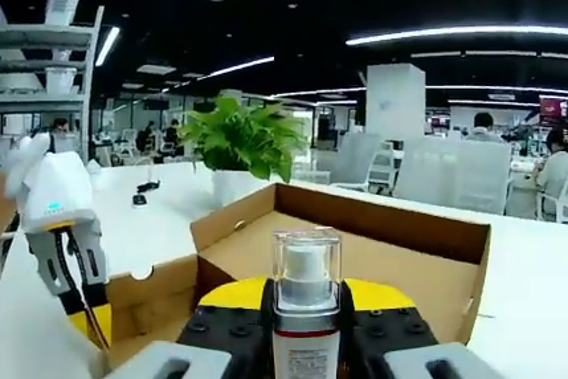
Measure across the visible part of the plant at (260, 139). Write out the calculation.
Actual span ≈ 37.0 cm
Edge pixels: (183, 127), (304, 147)
Apparent span = √((304 − 183)² + (147 − 127)²) = 123 px
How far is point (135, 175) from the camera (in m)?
1.245
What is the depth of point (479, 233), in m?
0.232
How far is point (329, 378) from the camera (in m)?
0.088
